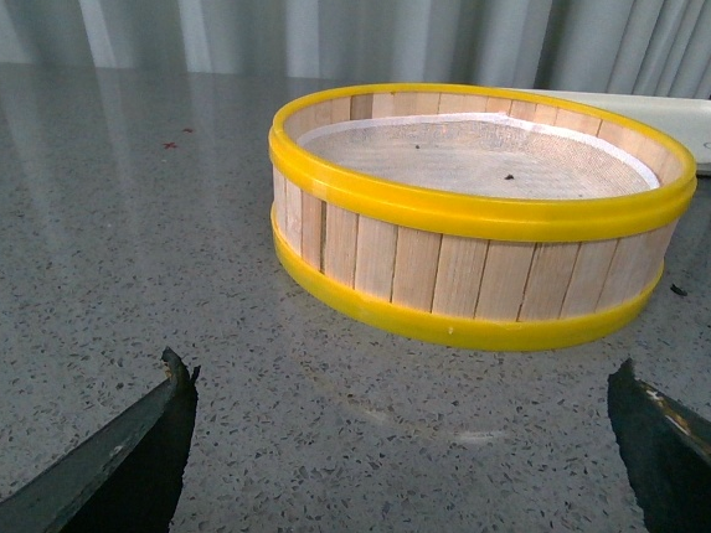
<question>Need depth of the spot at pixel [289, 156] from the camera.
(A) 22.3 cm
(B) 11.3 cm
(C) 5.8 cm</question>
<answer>(A) 22.3 cm</answer>
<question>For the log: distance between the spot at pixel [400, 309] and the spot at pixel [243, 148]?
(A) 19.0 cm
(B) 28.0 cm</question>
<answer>(B) 28.0 cm</answer>
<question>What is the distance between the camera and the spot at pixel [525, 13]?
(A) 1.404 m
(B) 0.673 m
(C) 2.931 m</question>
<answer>(B) 0.673 m</answer>
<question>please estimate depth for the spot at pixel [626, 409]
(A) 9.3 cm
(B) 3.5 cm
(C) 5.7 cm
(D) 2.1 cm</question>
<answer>(A) 9.3 cm</answer>
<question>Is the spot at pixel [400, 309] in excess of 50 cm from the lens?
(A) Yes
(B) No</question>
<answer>(B) No</answer>
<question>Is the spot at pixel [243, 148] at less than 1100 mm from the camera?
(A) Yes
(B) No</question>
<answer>(A) Yes</answer>
